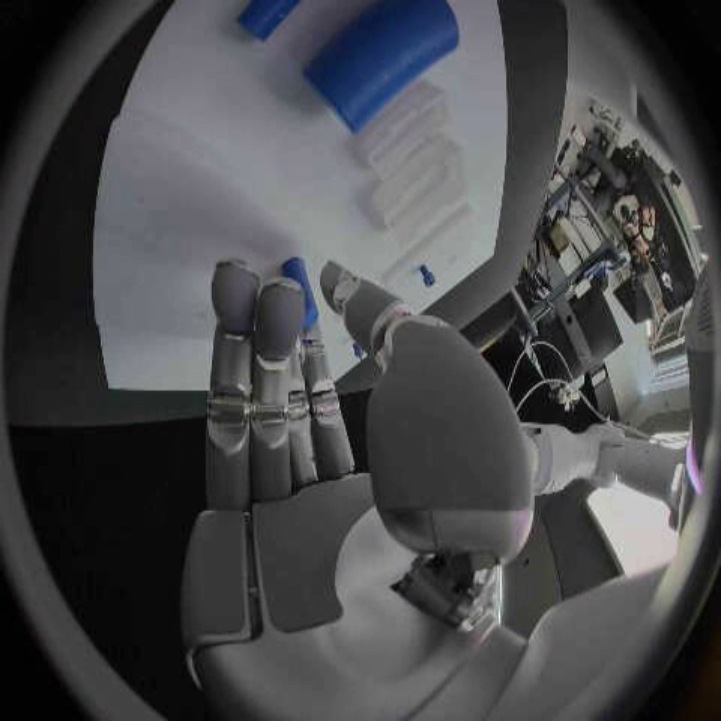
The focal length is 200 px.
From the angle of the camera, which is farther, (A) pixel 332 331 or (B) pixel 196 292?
(A) pixel 332 331

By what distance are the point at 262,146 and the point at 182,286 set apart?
82 millimetres

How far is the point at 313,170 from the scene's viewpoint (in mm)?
93

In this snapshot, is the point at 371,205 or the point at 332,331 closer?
the point at 371,205

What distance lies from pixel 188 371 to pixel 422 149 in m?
0.266

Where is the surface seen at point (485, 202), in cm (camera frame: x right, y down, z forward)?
(14.5, -13.9, 16.9)

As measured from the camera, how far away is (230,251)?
0.100 meters

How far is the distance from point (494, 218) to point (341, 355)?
280 millimetres

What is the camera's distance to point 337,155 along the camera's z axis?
92mm

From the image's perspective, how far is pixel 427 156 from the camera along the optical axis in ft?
0.366

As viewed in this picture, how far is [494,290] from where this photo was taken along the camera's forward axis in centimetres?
47.5

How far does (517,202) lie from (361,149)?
25.2cm

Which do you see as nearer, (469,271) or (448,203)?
(448,203)

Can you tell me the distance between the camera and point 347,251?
0.514ft

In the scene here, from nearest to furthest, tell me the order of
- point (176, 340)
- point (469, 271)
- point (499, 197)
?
point (176, 340) < point (499, 197) < point (469, 271)

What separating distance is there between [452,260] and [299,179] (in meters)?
0.219

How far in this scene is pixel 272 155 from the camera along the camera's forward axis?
0.076 metres

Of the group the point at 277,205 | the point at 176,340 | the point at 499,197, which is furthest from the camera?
the point at 499,197

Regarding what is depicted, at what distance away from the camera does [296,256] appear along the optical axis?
13.3cm

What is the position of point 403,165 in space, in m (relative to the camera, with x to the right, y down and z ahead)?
(0.034, -0.107, 0.112)

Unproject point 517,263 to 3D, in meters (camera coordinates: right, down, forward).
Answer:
(0.402, -0.189, 0.379)

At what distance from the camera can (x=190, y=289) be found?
0.101 meters
